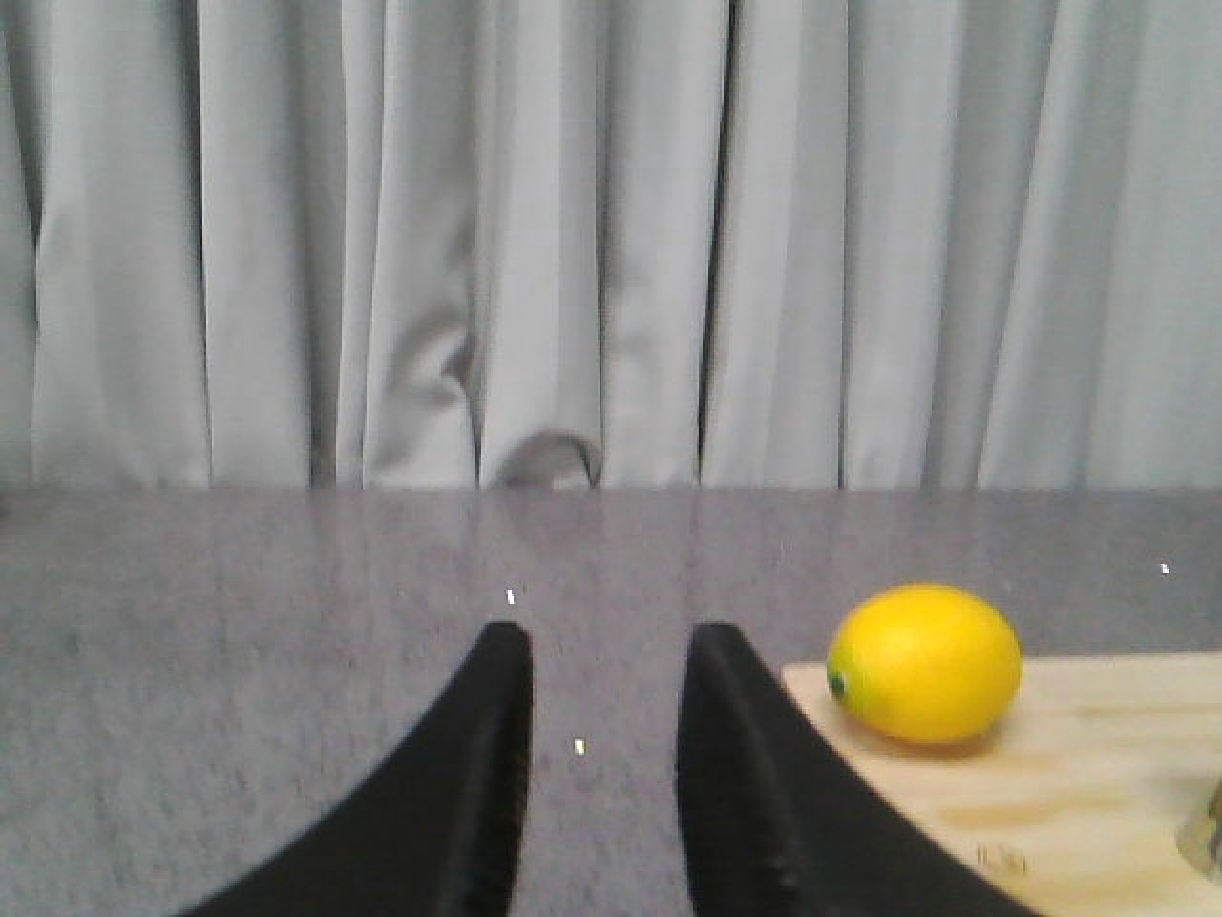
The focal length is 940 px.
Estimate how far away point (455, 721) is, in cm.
8.7
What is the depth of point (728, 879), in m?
0.085
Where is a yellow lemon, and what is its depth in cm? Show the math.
Position in the image: (923, 660)
Endpoints: (900, 738), (950, 588)
Apparent span = √((950 − 900)² + (738 − 588)²) = 158 px
Physical span ≈ 6.8 cm
Depth = focal length × physical span / apparent span = 940 × 6.8 / 158 = 40.5 cm
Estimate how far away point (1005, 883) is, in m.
0.330
